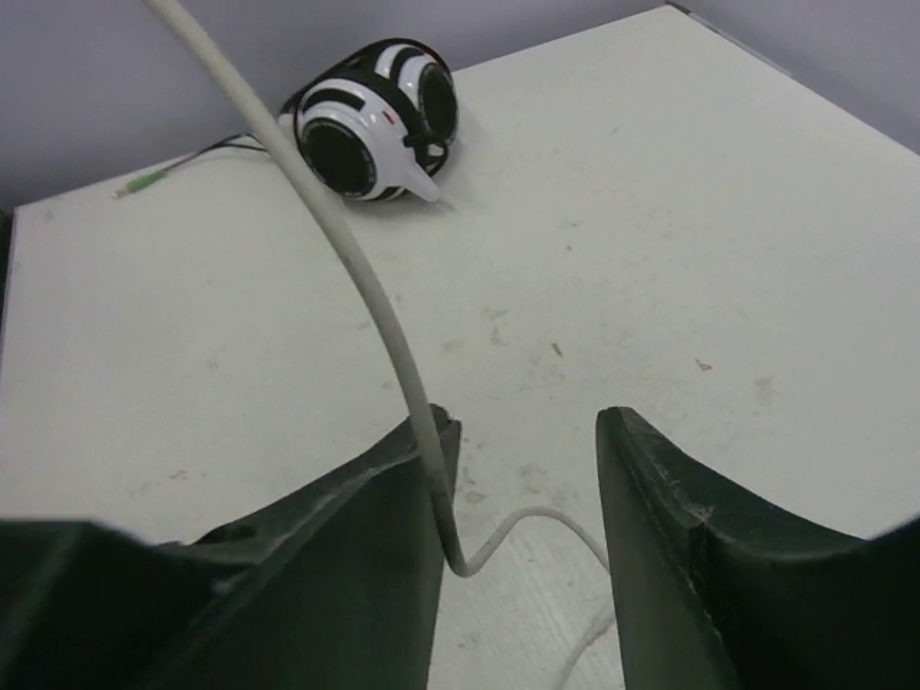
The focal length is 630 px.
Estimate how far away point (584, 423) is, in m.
0.37
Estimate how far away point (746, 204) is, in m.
0.48
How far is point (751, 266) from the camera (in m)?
0.44
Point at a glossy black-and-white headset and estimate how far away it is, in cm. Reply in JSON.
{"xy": [367, 118], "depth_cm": 44.8}
